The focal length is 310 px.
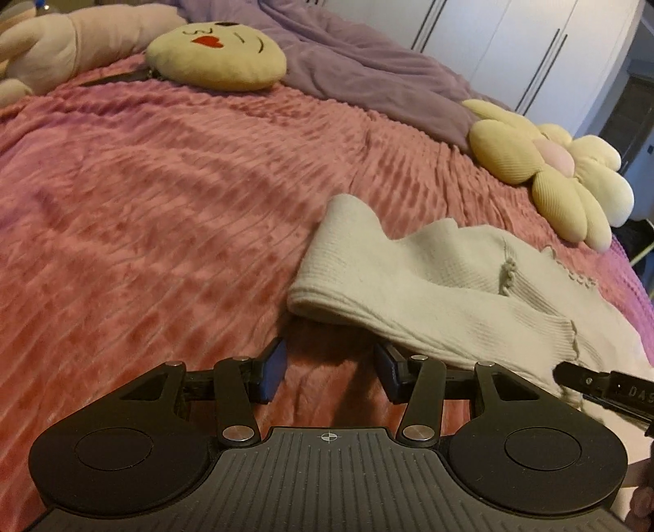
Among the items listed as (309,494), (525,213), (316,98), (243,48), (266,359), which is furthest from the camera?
(316,98)

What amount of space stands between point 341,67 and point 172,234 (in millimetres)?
549

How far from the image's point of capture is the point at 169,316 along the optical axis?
0.139m

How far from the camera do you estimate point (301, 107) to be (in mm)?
442

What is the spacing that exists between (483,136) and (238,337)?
1.932 feet

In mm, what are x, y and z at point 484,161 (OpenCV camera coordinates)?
(306, -213, 517)

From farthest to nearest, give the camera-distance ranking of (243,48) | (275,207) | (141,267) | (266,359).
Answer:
(243,48) > (275,207) > (141,267) > (266,359)

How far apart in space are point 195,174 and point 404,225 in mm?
188

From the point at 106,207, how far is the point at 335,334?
0.178 meters

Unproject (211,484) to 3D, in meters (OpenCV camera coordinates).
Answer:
(-0.022, 0.040, 0.044)

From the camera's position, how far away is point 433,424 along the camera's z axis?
0.064 metres

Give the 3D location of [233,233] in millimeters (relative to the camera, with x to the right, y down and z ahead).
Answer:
(-63, -24, 194)

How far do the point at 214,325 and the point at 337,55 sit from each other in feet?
2.427

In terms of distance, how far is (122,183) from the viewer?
0.624ft

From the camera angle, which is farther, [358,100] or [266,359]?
[358,100]

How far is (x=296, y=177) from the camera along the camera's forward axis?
255 millimetres

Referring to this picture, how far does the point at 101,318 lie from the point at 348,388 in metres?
0.129

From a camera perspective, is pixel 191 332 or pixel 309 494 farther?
pixel 191 332

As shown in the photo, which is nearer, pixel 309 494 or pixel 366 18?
pixel 309 494

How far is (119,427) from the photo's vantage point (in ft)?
0.174

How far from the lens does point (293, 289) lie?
152 millimetres

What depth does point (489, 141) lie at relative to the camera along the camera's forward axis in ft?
1.651

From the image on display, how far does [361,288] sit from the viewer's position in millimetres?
160
